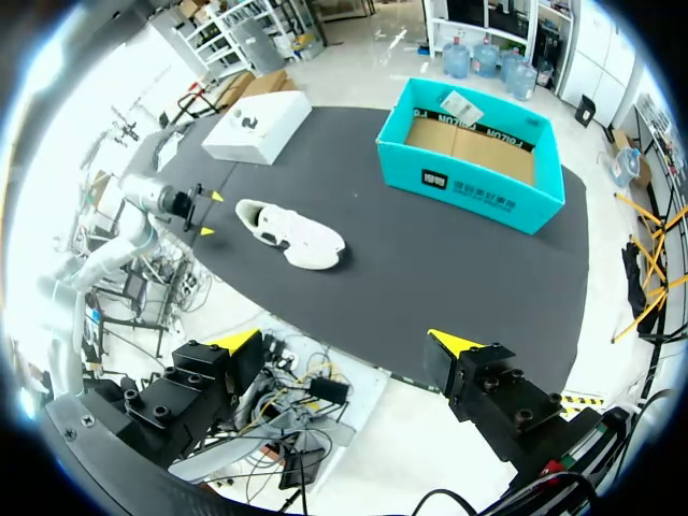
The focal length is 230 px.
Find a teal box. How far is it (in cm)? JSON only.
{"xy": [438, 176], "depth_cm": 42.5}
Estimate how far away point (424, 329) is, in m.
0.432
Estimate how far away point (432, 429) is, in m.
0.898
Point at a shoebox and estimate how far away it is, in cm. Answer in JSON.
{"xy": [256, 128], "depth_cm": 74.9}
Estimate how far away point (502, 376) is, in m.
0.064
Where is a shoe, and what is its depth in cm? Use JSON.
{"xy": [314, 246], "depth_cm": 47.6}
